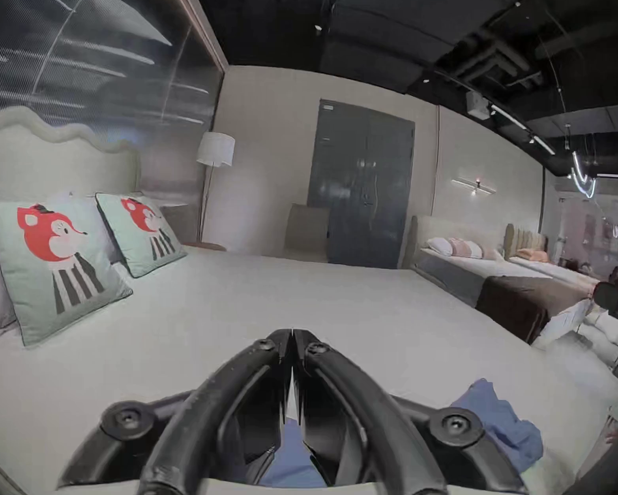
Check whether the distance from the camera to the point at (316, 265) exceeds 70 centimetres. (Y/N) Y.
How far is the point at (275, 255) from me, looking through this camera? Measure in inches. It's about 114.1 inches away.
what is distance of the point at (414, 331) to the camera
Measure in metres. Close to 0.662 metres.
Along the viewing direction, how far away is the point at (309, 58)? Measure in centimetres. 244.7 centimetres, roughly.
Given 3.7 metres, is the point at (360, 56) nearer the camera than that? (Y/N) Y.
